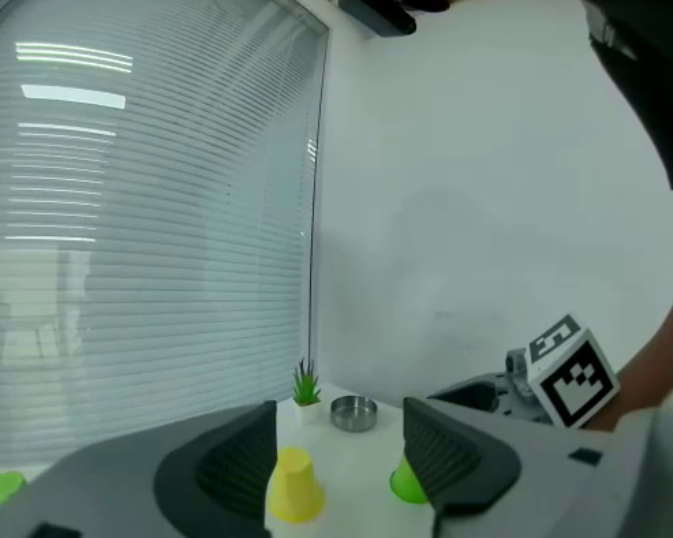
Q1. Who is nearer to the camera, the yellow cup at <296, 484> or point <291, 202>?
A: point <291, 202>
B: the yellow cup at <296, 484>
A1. B: the yellow cup at <296, 484>

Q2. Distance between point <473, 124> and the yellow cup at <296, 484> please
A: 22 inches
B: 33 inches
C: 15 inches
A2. B: 33 inches

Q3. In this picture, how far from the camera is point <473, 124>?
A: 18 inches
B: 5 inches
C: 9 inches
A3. A: 18 inches

